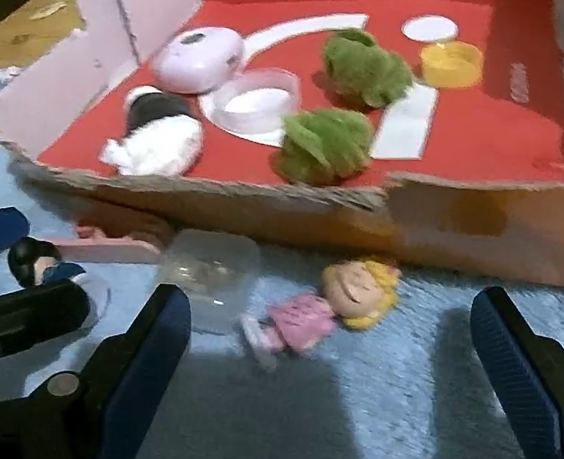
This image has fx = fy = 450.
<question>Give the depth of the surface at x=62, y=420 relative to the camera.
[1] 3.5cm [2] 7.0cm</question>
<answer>2</answer>
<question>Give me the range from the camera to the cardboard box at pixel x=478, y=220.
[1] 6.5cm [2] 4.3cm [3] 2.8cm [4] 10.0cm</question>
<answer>4</answer>
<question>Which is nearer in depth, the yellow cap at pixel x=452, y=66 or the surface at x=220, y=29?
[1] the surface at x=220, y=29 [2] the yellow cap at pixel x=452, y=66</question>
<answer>2</answer>
